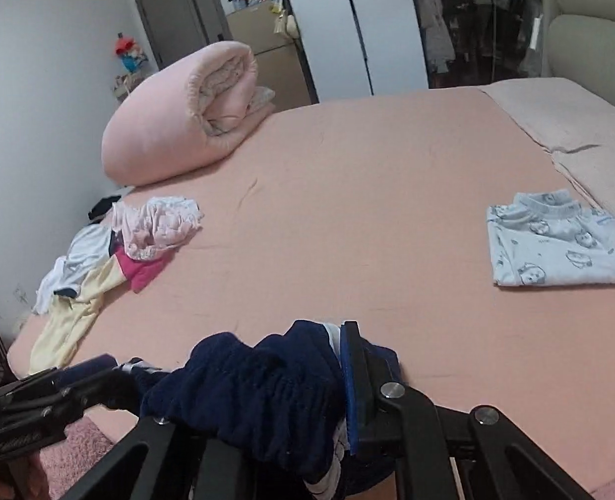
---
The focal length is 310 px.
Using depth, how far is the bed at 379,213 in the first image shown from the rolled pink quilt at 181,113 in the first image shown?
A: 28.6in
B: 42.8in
A

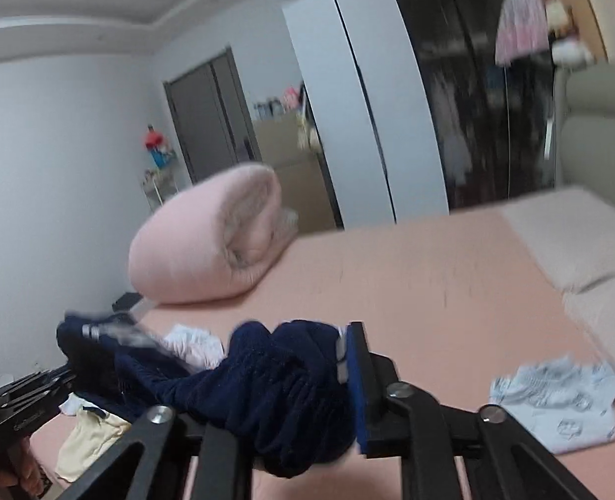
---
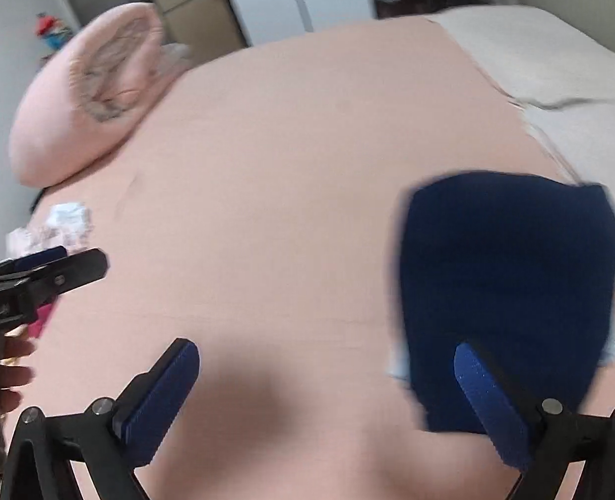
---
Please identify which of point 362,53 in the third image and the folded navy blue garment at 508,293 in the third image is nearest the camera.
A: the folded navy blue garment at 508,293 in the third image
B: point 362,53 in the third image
A

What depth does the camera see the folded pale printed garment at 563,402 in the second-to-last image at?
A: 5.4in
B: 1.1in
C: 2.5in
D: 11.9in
D

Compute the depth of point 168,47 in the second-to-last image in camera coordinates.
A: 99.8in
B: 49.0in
A

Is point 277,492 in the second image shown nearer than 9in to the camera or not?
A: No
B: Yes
A

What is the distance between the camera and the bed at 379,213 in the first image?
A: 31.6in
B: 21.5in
B

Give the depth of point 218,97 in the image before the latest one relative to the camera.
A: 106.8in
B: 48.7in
A

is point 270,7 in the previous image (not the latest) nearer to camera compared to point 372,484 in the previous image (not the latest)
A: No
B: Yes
A

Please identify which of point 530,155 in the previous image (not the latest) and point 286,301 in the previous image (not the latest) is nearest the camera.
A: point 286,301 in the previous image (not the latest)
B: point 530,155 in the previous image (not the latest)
A

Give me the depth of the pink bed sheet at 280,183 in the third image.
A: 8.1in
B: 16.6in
B

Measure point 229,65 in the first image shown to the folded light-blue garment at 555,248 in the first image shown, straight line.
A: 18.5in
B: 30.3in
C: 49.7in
C

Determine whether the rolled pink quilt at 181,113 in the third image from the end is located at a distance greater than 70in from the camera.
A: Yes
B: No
B

